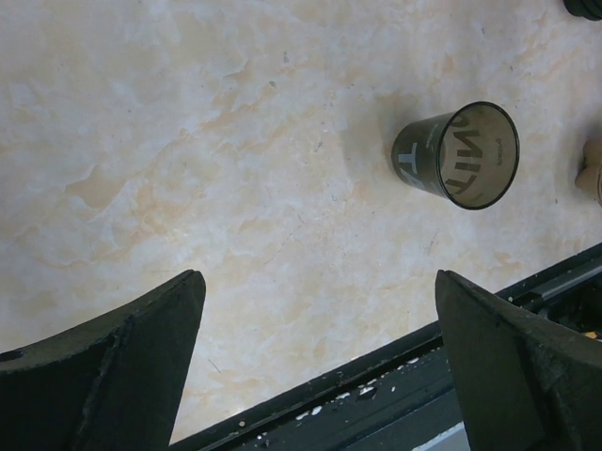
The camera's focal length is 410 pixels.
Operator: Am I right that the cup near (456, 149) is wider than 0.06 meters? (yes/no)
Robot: yes
